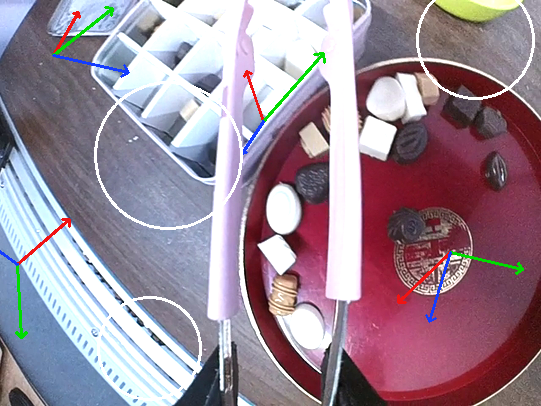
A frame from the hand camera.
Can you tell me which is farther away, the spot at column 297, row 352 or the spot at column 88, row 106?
The spot at column 88, row 106
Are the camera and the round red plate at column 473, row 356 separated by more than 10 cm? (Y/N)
Y
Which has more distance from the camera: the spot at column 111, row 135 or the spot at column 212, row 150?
The spot at column 111, row 135
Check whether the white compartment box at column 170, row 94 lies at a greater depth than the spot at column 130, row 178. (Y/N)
N
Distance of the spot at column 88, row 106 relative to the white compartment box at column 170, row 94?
~15.3 cm
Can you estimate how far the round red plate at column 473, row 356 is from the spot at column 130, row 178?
~36.6 cm
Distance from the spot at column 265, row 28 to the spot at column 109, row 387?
~42.7 cm
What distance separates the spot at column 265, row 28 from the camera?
~22.9 cm
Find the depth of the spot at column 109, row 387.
~25.4 cm
